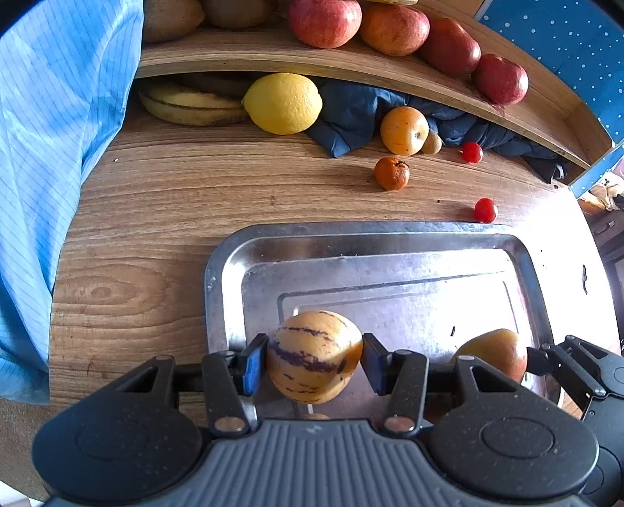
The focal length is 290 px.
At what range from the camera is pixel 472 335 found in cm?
20.7

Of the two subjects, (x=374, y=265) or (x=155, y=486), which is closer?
(x=155, y=486)

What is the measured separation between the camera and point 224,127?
0.744ft

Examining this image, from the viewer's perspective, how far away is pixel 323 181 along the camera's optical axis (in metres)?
0.227

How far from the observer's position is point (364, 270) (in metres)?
0.204

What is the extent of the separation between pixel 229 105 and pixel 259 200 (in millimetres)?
94

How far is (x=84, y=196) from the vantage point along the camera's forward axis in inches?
6.81

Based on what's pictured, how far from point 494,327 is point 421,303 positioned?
0.082 m

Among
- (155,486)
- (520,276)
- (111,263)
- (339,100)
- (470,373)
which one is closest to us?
(155,486)

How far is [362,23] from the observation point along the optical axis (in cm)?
19.3

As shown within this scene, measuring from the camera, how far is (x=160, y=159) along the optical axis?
0.201 meters

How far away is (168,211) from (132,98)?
5.92 inches

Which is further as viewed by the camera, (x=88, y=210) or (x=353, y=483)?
(x=88, y=210)

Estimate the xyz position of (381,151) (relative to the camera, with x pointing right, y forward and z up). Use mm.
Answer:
(63, 256, 114)

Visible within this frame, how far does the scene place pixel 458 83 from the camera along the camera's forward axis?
0.237 meters

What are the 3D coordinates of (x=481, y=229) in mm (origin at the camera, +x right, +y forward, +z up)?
(151, 231, 37)

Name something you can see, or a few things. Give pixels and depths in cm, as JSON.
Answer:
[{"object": "tray", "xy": [222, 273], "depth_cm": 16.5}, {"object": "striped melon", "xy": [314, 357], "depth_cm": 11.9}]

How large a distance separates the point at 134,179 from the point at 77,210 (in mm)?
56
